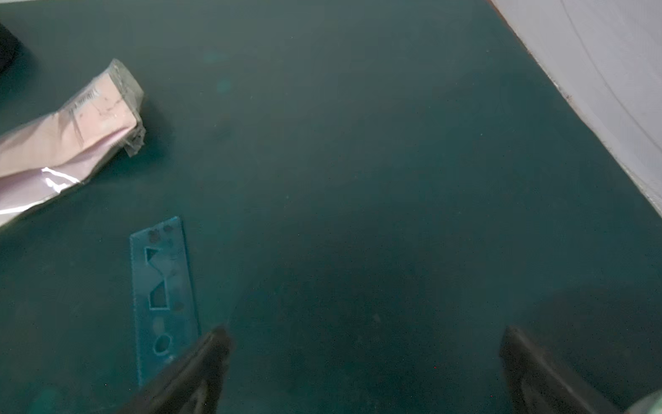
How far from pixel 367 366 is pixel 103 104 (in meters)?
0.25

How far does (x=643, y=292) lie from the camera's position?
0.17 m

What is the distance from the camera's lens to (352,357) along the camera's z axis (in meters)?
0.16

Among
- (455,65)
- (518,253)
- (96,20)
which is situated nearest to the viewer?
(518,253)

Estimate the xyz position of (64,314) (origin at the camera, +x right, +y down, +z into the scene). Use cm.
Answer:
(-15.3, 5.7, 18.3)

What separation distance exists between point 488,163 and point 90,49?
1.283ft

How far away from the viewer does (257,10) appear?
319 millimetres

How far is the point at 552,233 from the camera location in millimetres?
185

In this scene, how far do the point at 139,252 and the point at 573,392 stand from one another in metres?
0.22

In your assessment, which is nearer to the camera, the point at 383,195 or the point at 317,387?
the point at 317,387

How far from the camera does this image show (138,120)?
0.22m

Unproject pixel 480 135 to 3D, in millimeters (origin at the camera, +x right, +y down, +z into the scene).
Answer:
(126, -56, 224)

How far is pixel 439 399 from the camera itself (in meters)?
0.15

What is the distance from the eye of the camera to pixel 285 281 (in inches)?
7.18

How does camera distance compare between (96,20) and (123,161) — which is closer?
(123,161)

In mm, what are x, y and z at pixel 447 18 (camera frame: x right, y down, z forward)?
(135, -202, 301)

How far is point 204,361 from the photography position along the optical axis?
0.09 meters

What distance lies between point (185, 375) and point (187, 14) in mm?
363

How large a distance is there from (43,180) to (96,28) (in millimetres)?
191

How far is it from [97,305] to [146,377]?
5.4cm

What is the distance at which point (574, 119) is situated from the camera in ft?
0.75

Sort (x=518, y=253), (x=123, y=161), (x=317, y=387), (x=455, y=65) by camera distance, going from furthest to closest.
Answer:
(x=455, y=65) > (x=123, y=161) > (x=518, y=253) > (x=317, y=387)

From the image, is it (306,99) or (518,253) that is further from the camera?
(306,99)
